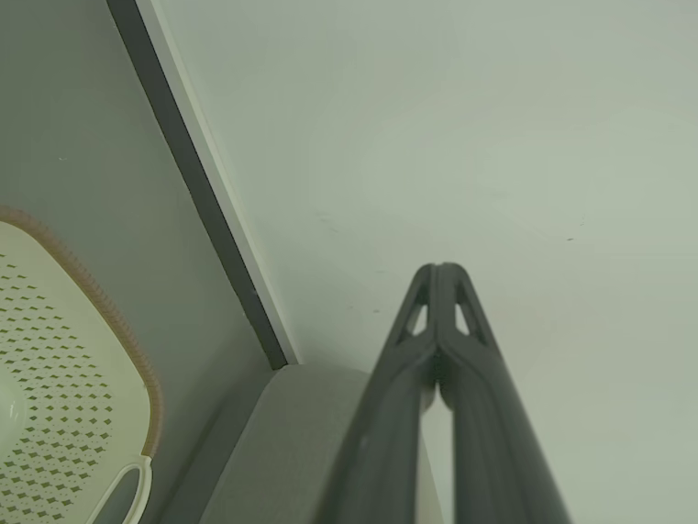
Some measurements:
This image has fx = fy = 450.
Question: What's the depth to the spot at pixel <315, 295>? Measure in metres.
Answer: I'd say 0.821 meters.

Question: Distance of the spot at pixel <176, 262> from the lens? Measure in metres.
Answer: About 0.746 meters.

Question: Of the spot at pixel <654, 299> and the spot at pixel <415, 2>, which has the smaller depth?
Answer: The nearer one is the spot at pixel <415, 2>.

